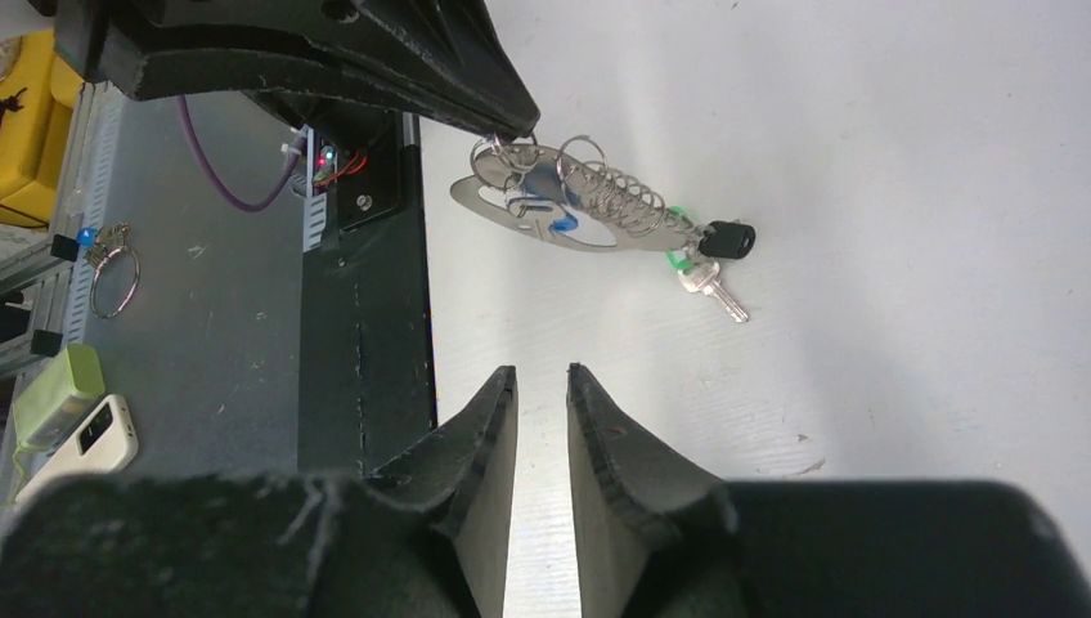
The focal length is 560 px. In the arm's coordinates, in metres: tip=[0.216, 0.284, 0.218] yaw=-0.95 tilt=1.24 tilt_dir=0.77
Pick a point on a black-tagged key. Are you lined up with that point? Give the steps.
Black-tagged key: pixel (728, 237)
Where the gripper would land if it went straight down: (683, 446)
Offset right in the image ≈ 0.040 m
Offset up in the image ≈ 0.119 m
Image right, in the arm's axes = (cos(yaw), sin(yaw)) = (cos(-0.95), sin(-0.95)) = (0.582, -0.813)
Image up, in the arm's axes = (-sin(yaw), cos(yaw)) = (0.813, 0.582)
Move = offset right × image right + offset up × image up = 0.040 × (0.582, -0.813) + 0.119 × (0.813, 0.582) = (0.120, 0.037) m
Goal = tip + move = (0.216, 0.284) + (0.120, 0.037) = (0.336, 0.321) m
Distance to move = √(0.120² + 0.037²) = 0.126 m
Lined up (within 0.02 m)? 0.126 ≥ 0.02, so no
